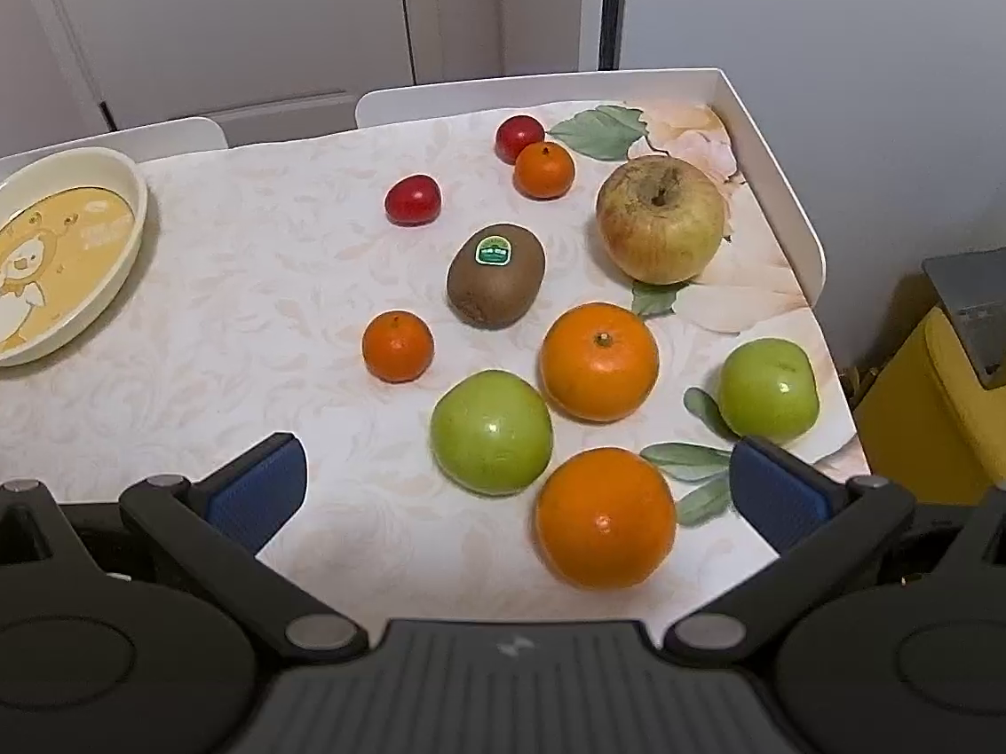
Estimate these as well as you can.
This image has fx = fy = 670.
Query: If the left arm grips the small tangerine at column 399, row 347 across its width and the right arm grips the yellowish apple at column 661, row 220 the same way, which arm's gripper is open wider, right arm or left arm?
Result: right arm
Query: To crop this photo so the kiwi at column 496, row 273 is cut out but the yellowish apple at column 661, row 220 stays in, which side should be trimmed: left or right?
Result: left
Query: If x were measured rightward from the left edge, which of the yellowish apple at column 661, row 220 and the image centre would have the higher x, the object or the centre?
Result: the object
Query: Would a person facing the camera see the small tangerine at column 399, row 347 to the right of the smaller green apple at column 769, row 391?
Result: yes
Query: After a 180-degree roll of the camera about its lens axis, is the smaller green apple at column 769, row 391 pictured to the right or left of the small tangerine at column 399, row 347?
Result: left
Query: If only a small saucer is free to put one down on, which would fit on it more easily, the small tangerine at column 399, row 347 or the yellowish apple at column 661, row 220?
Result: the small tangerine
